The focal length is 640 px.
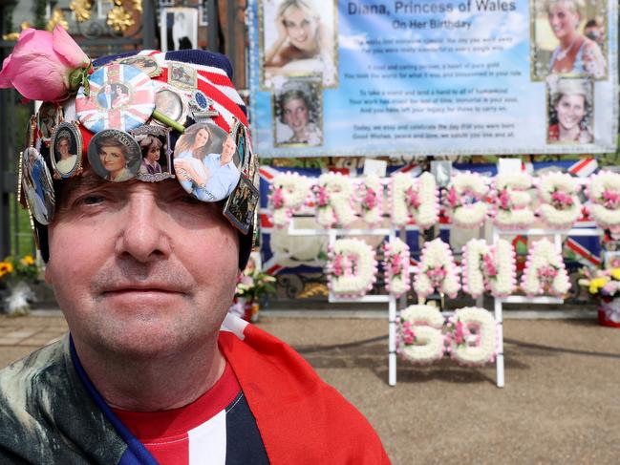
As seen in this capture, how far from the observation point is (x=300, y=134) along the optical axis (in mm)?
7070

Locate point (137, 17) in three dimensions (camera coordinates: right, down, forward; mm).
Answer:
(-1935, -2405, 7206)

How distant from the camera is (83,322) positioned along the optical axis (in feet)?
4.02

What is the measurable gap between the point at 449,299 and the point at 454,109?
2.27 metres

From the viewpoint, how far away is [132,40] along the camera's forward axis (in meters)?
6.97

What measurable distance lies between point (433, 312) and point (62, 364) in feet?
13.1

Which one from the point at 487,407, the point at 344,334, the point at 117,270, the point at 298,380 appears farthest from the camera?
the point at 344,334

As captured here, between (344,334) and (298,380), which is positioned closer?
(298,380)

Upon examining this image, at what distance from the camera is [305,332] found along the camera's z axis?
22.2 feet

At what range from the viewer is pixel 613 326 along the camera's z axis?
690 centimetres

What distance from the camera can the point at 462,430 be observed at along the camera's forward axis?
13.4 ft

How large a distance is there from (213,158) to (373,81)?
581 cm

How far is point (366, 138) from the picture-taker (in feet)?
22.8

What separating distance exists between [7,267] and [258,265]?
9.62ft

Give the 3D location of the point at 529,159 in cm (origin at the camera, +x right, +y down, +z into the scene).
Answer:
(258, -85, 755)

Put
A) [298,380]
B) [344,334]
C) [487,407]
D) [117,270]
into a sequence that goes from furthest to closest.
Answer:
1. [344,334]
2. [487,407]
3. [298,380]
4. [117,270]

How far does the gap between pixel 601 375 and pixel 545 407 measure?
1001 millimetres

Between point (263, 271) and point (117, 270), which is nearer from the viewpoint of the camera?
point (117, 270)

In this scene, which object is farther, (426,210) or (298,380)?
(426,210)

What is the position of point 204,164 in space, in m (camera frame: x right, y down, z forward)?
(-0.21, -0.14, 1.32)

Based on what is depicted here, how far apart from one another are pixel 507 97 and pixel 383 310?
278 cm

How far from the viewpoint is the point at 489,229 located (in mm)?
8228

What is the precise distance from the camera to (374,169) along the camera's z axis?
7.45m
